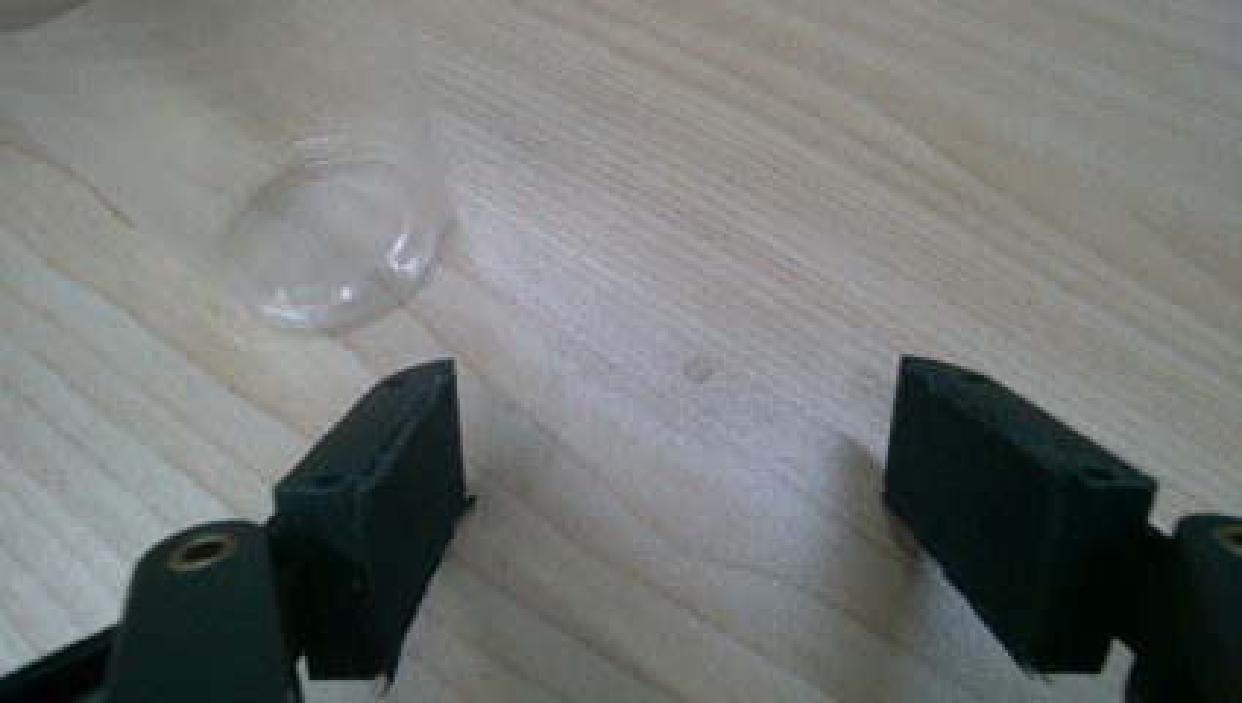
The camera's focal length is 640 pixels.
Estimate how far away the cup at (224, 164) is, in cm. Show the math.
Actual size ≈ 8.3 cm
Edge pixels: (65, 164), (434, 164)
Size in the image = 434 - 65 = 369 px
Distance = focal length * actual size / size in the image = 640 * 8.3 / 369 = 14.4 cm
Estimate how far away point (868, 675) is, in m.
0.090
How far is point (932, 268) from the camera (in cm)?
12.6
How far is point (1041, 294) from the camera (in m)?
0.123
